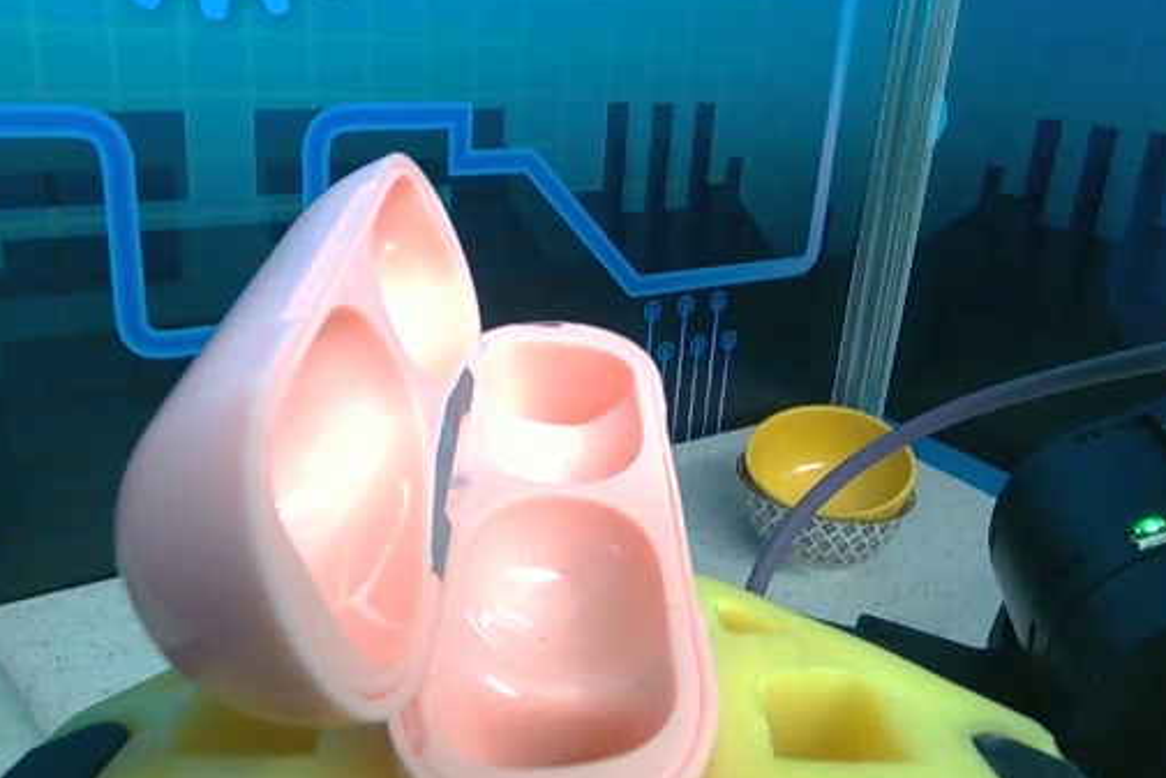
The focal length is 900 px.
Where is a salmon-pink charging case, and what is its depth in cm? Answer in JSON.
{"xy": [536, 672], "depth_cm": 6.3}
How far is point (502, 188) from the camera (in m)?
0.646
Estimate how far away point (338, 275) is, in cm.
6.1
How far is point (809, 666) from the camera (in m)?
0.068
